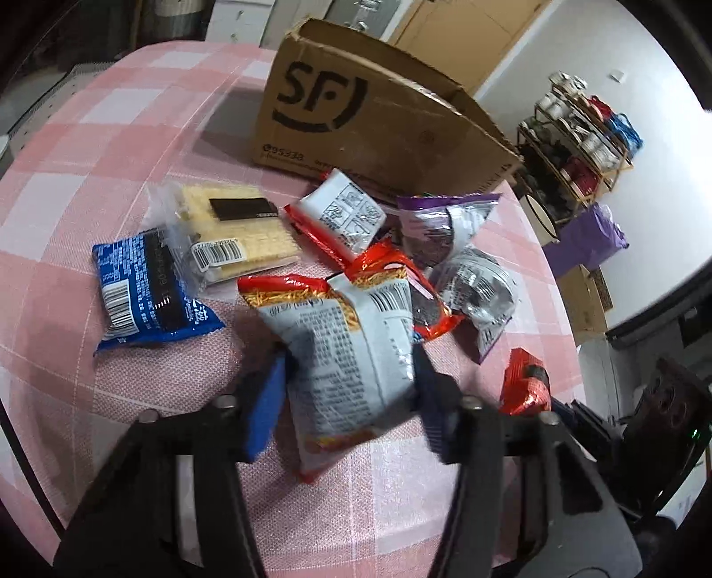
- Let me know the depth of the spot at (113, 315).
(A) 4.3 inches (B) 7.9 inches
- A
- Which of these is closer to the viewer: the spot at (285, 96) or the spot at (230, 122)?
(A) the spot at (230, 122) (B) the spot at (285, 96)
- B
- distance camera the spot at (196, 171)
(A) 4.6 inches (B) 13.7 inches (C) 7.9 inches
- C
